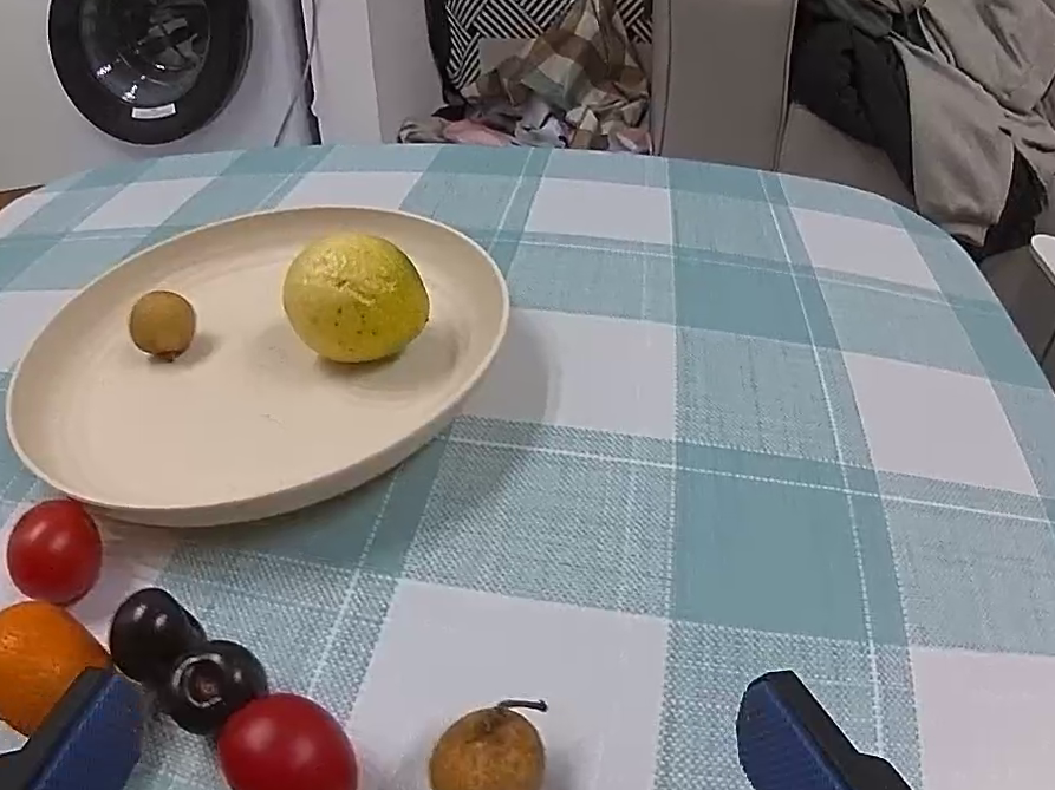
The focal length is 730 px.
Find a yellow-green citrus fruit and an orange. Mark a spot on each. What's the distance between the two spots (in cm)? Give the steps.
Yellow-green citrus fruit: pixel (357, 299), depth ≈ 25.5 cm
Orange: pixel (38, 664), depth ≈ 15.2 cm
Gap across the image ≈ 12.9 cm
Depth gap = 25.5 − 15.2 = 10.3 cm
Total distance = √(gap across the image² + depth gap²) = √(12.9² + 10.3²) = 16.5 cm
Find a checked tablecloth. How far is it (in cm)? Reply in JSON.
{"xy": [703, 419], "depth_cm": 24.9}
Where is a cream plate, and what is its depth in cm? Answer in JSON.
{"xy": [195, 467], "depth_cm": 24.3}
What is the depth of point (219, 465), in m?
0.244
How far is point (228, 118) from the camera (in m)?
1.451
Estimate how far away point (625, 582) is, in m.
0.202
